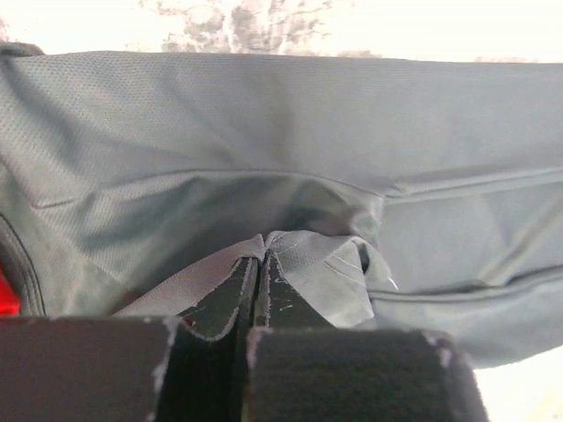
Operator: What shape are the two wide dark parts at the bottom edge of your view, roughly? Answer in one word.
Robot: Rectangular
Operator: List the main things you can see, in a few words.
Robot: Grey fabric, dark gripper, mottled pale surface, bit of red
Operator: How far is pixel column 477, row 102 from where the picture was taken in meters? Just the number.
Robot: 0.226
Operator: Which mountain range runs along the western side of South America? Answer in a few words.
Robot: The Andes
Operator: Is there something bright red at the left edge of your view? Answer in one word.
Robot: Yes
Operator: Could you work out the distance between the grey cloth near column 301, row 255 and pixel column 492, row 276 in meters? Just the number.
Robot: 0.202
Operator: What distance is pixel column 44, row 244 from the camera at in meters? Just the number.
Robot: 0.177
